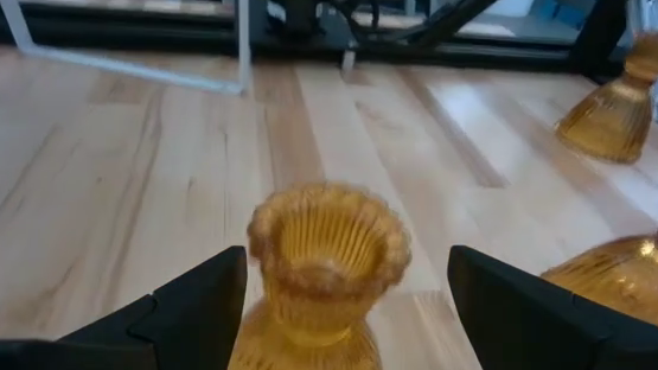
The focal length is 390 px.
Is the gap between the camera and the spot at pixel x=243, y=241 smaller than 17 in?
yes
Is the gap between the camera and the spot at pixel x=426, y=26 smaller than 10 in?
no
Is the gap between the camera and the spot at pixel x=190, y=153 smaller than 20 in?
yes
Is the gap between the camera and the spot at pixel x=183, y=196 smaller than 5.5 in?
no
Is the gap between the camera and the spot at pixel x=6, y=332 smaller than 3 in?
no
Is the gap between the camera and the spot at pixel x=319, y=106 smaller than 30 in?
yes
